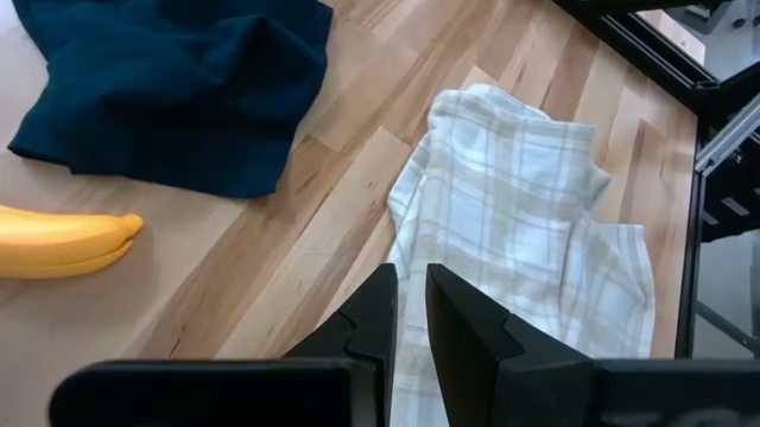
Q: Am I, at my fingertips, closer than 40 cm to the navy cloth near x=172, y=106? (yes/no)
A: yes
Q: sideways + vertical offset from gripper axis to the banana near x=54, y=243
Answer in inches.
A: Go 7.4 in left and 1.1 in down.
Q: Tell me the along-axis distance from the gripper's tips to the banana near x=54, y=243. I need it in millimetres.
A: About 91 mm, forward only.
